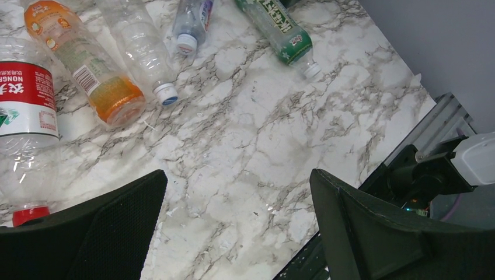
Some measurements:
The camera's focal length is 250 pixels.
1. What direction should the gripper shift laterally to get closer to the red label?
Left.
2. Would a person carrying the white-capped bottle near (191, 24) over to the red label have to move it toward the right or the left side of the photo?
Left.
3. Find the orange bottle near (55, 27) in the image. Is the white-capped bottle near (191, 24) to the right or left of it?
Right.
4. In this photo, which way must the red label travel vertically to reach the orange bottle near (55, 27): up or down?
Up.
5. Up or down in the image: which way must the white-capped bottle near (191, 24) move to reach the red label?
Down.
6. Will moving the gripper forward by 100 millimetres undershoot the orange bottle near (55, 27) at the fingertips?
Yes.
